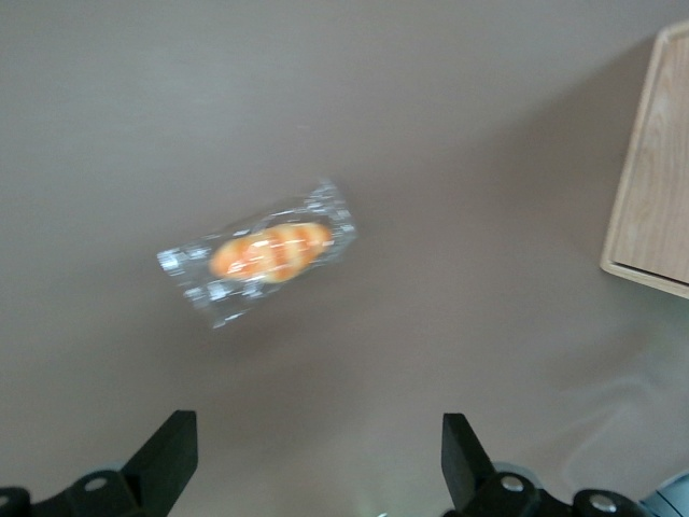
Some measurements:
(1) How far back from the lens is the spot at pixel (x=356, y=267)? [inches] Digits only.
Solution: 21.0
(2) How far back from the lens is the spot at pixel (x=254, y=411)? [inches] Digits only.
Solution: 21.7
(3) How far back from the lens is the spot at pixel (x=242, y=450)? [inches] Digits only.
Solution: 22.2
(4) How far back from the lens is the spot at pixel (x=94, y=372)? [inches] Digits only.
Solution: 19.0
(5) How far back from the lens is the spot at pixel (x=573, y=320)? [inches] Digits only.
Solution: 26.0
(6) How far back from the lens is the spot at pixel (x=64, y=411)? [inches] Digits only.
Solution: 19.1
